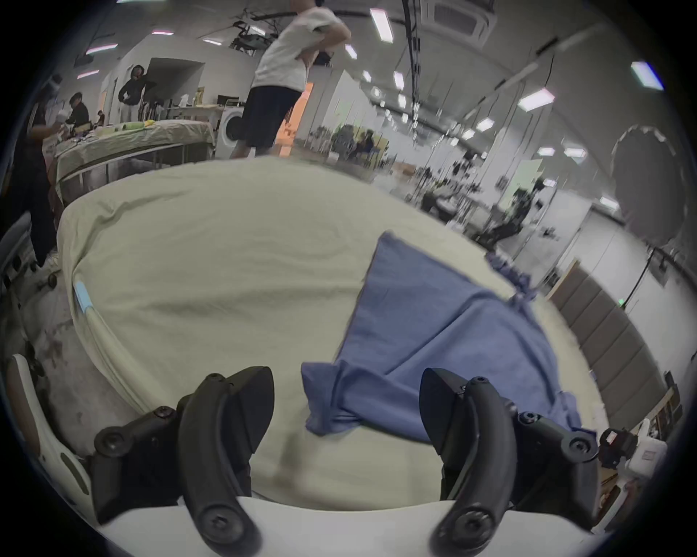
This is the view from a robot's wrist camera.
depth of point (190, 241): 0.219 m
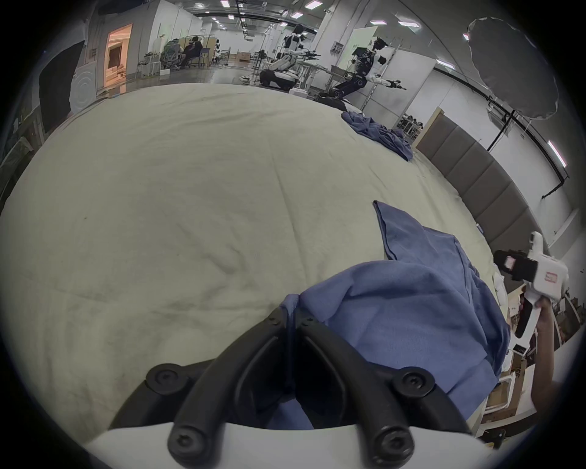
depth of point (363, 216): 0.202 m
